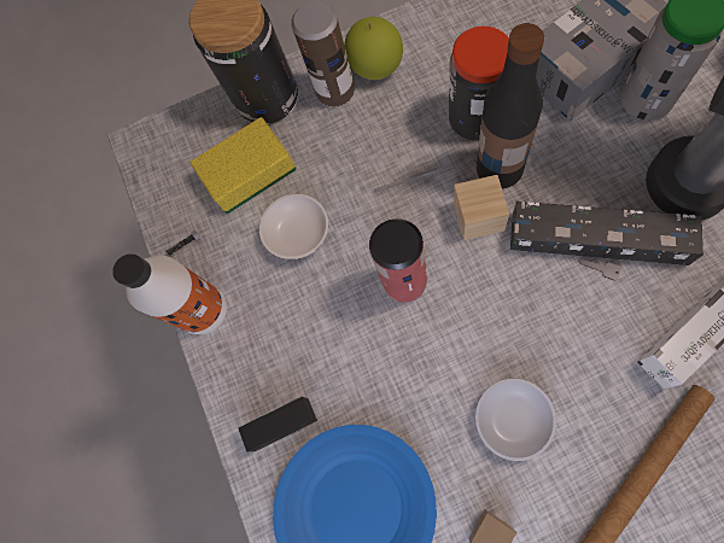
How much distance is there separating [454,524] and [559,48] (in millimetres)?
561

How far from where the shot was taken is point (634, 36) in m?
0.629

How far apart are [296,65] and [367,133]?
0.497 feet

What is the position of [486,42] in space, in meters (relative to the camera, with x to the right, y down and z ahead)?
(0.136, -0.249, 0.578)

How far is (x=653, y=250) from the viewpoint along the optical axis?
57.5 cm

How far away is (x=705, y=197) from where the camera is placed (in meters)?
0.587

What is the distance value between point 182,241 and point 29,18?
4.715 feet

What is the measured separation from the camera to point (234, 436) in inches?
24.39

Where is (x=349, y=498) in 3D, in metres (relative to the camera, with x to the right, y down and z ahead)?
(-0.013, 0.243, 0.577)

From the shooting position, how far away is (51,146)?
1534 mm

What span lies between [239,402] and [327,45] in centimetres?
42.1

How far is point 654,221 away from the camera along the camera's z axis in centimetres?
58.4

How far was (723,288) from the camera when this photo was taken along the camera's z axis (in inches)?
21.31

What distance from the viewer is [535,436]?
1.854 feet

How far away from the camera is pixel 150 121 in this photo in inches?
30.23

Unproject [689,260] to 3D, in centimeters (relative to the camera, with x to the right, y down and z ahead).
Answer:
(37.4, -1.3, 58.4)
